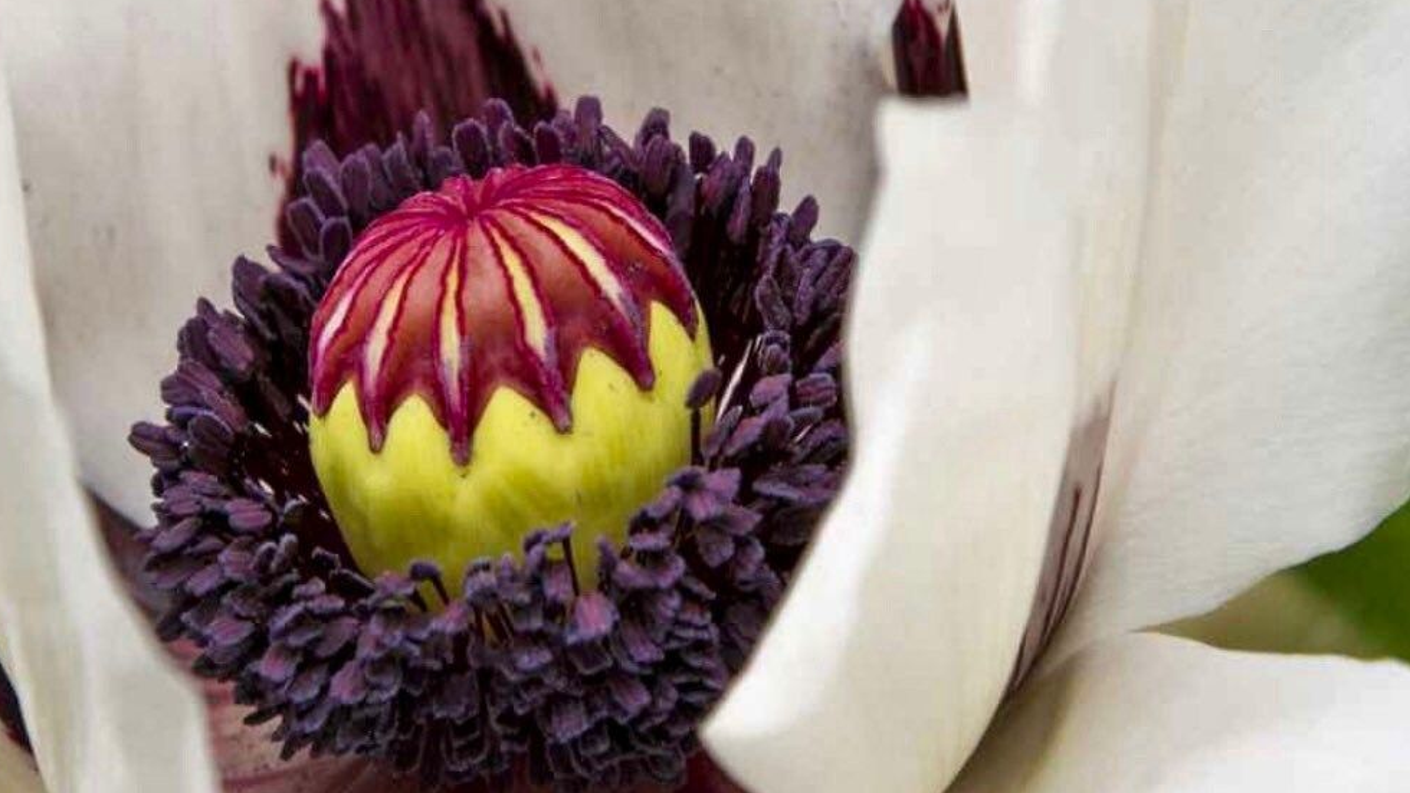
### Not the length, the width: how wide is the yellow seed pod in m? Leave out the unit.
0.022

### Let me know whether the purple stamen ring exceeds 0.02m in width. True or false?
True

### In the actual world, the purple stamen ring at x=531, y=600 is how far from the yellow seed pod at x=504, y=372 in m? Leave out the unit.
0.013

